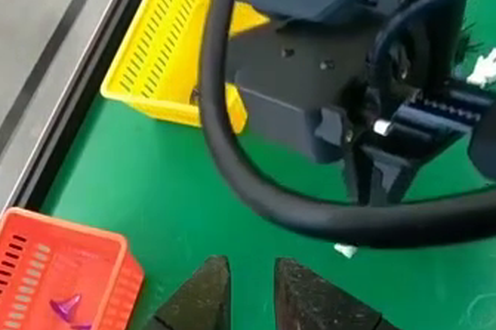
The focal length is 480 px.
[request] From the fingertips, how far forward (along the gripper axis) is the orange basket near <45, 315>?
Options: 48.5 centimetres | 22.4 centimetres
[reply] 22.4 centimetres
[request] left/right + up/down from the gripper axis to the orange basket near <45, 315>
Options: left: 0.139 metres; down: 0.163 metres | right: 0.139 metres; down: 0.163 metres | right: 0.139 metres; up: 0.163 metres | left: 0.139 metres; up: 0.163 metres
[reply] left: 0.139 metres; down: 0.163 metres
